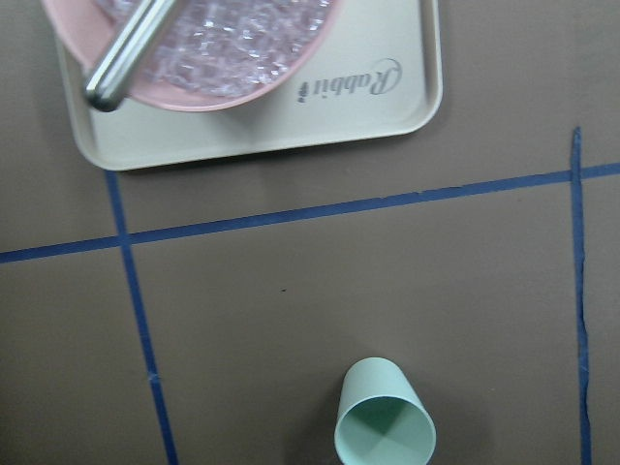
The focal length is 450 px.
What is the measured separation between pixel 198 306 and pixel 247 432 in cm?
13.5

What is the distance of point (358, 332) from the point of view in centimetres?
41.8

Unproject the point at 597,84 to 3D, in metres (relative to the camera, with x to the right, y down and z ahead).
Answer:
(0.238, -0.125, 0.373)

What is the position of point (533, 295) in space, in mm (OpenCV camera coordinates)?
(201, 55, 406)

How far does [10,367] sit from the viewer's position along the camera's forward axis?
0.434 m

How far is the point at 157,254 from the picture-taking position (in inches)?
16.14

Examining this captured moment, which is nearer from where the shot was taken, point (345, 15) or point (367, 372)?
point (345, 15)

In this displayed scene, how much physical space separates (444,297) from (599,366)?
0.161 m

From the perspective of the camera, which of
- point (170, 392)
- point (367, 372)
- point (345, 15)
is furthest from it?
point (170, 392)

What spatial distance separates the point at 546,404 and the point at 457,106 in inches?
11.43

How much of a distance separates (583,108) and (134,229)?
402 millimetres

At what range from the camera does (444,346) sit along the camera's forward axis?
0.418 metres

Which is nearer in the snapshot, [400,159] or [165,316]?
[400,159]

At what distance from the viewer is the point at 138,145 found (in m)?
0.388

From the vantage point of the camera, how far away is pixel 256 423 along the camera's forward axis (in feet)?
1.436

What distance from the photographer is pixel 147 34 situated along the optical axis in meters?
0.271

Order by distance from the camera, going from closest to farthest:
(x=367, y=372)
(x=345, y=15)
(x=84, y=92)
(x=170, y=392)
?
(x=84, y=92)
(x=345, y=15)
(x=367, y=372)
(x=170, y=392)

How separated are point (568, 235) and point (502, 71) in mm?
154

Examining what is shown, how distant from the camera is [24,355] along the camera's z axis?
432 millimetres

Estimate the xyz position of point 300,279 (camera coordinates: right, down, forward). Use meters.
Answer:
(-0.009, 0.040, 0.410)

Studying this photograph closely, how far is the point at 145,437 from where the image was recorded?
17.48 inches

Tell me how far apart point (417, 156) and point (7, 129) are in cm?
35.8
